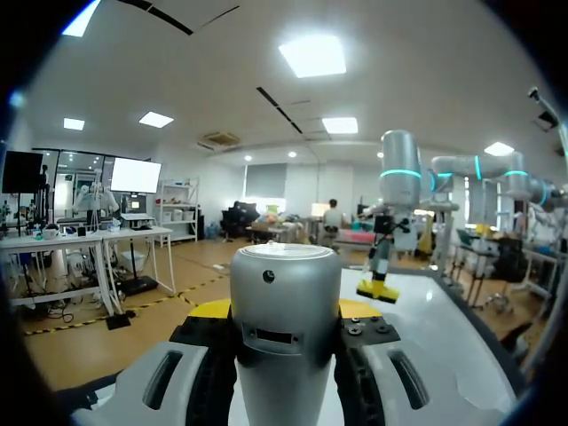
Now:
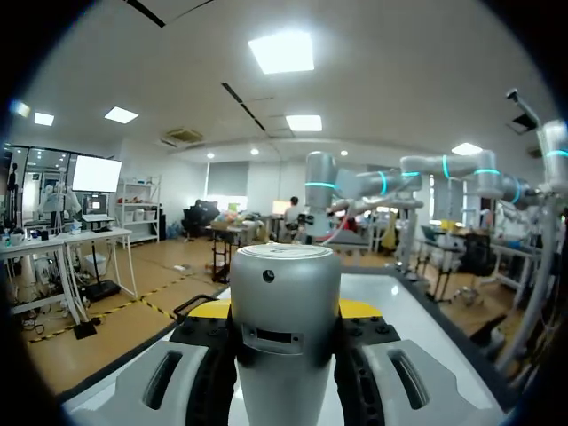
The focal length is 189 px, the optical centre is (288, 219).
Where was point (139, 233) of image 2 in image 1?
[178, 233]
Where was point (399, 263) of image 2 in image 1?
[435, 267]
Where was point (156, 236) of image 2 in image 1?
[194, 236]
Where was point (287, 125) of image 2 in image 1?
[324, 128]
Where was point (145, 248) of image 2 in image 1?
[184, 247]
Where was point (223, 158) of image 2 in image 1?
[260, 160]
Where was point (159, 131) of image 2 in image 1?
[195, 135]
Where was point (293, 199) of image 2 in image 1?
[332, 201]
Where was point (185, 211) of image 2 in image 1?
[223, 212]
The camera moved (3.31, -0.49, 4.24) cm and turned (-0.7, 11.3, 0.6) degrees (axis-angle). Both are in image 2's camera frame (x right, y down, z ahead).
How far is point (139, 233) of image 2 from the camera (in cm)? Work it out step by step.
Match in image 1: (178, 233)
Lens distortion: too large to triangulate
Depth by eye ≈ 370.3 cm
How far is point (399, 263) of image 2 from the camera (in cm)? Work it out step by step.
Match in image 1: (435, 267)
Lens distortion: too large to triangulate
Depth by eye ≈ 219.2 cm
